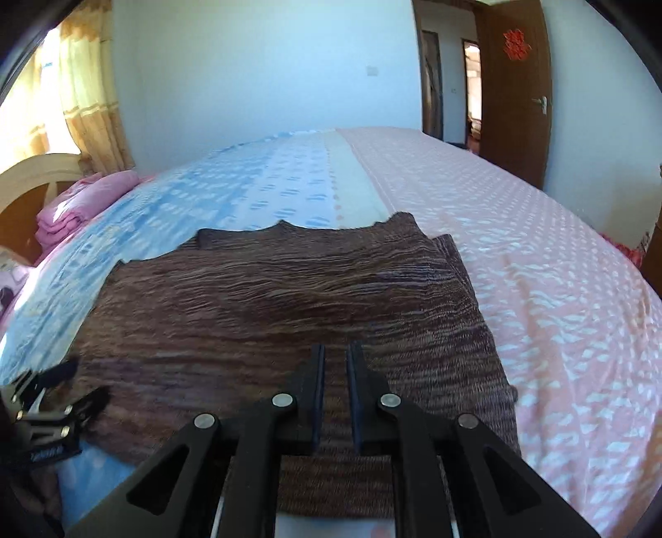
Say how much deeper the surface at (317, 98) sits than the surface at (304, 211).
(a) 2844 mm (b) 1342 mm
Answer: b
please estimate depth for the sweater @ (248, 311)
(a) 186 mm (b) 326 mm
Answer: a
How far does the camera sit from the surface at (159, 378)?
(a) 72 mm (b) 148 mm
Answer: b
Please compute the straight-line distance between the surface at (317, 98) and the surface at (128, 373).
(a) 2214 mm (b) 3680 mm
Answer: a
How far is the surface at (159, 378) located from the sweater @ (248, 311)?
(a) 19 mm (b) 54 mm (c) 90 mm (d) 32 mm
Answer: c
